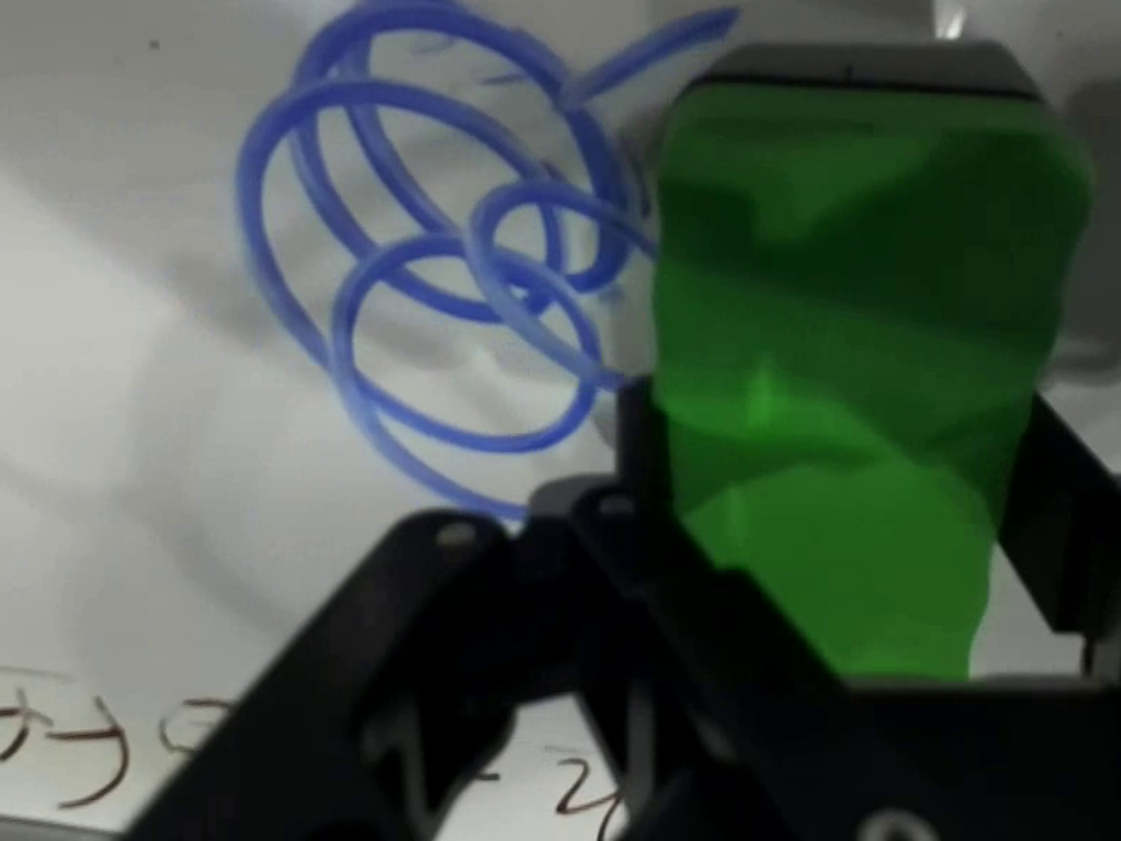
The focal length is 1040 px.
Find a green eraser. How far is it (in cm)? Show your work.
Position in the image: (872, 248)
Edge pixels: (657, 357), (1045, 364)
Size in pixels = sqrt((1045 - 657)^2 + (364 - 357)^2) = 388 px
Actual size: about 5.3 cm
Depth = focal length * actual size / size in pixels = 1040 * 5.3 / 388 = 14.2 cm
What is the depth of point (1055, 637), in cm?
19.9
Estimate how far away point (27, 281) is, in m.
0.164
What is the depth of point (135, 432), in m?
0.180
